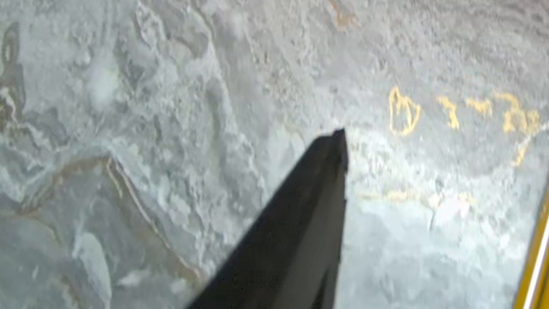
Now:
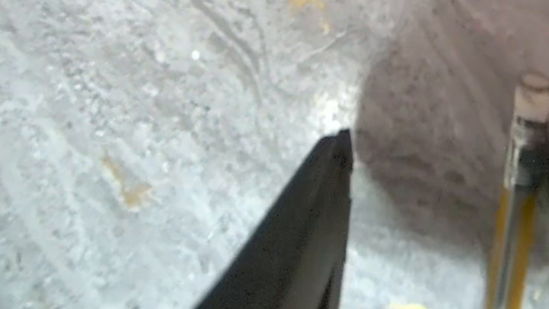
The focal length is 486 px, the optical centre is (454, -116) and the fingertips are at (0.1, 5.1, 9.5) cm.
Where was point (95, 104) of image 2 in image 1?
out of view
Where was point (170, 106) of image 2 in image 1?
out of view
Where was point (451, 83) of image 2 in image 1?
out of view
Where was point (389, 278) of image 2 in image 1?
[493, 76]
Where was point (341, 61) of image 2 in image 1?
out of view
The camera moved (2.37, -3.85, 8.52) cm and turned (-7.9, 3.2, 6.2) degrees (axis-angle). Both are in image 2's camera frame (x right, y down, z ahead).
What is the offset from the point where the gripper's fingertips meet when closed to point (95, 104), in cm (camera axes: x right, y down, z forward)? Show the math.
In image 1: out of view, so can't triangulate
Depth: about 11.4 cm
Right of the camera: about -8.4 cm
Down from the camera: about 4.8 cm
From the fingertips = (right, down, depth) - fingertips = (-8.4, 4.8, 11.4) - (0.1, 5.1, 9.5) = (-8.5, -0.3, 1.9) cm
Between the fingers? no
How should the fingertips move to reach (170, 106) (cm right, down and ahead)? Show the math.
In image 1: out of view, so can't triangulate
Depth: about 11.1 cm
Right of the camera: about -6.5 cm
Down from the camera: about 4.7 cm
From the fingertips = (right, down, depth) - fingertips = (-6.5, 4.7, 11.1) - (0.1, 5.1, 9.5) = (-6.6, -0.4, 1.6) cm
Between the fingers? no
